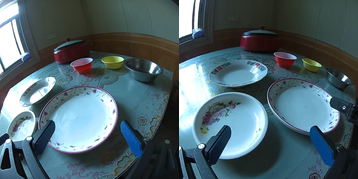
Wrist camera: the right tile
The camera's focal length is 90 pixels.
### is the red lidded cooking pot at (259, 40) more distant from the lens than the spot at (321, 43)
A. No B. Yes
A.

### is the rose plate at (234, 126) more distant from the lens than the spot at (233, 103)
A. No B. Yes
A.

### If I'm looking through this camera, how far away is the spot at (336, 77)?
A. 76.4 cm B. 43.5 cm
B.

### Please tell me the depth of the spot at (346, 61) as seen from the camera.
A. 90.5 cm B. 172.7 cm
A.

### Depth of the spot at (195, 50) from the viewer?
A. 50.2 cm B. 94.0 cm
B.

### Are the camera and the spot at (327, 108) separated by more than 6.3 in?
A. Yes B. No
A.

